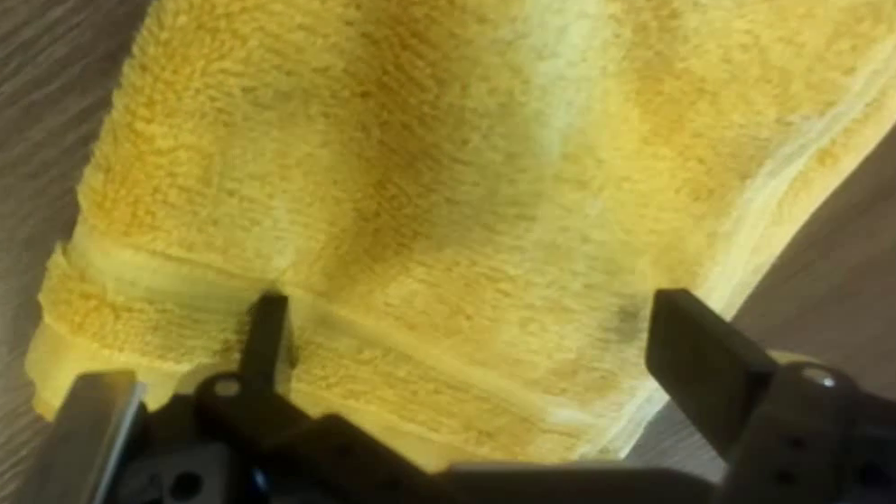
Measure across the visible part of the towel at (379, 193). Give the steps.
Physical size ≈ 17.7 cm
Endpoints: (78, 193), (828, 193)
Size in pixels = 828 − 78 = 750 px
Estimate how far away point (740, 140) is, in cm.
15.0
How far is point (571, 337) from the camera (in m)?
0.159
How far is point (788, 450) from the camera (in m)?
0.089
